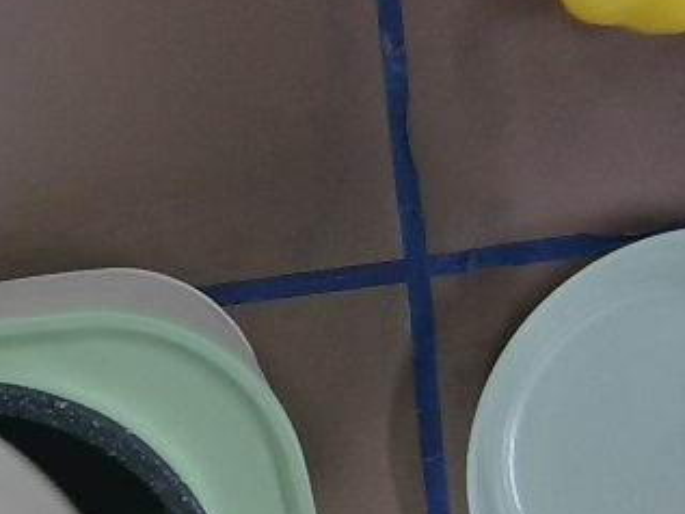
How distant is point (x=284, y=223) from point (x=184, y=420) (millimetres)? Reply in plain English. Answer: The distance is about 188mm.
Next: depth of point (x=340, y=307) minus depth of point (x=202, y=361). Measure in millimetres. Reply in plain English. Answer: That's about 179mm.
What's the depth to point (x=657, y=372) (millimetres)? Reply in plain English. Answer: Somewhere near 450mm.
I want to know how far point (x=227, y=482) is from the camera. Measure in millimetres. Reply in plain English. Answer: Close to 249mm.
Compute the depth of point (x=640, y=333) in camera coordinates. Measure in millimetres. Reply in plain English. Answer: It's about 445mm away.
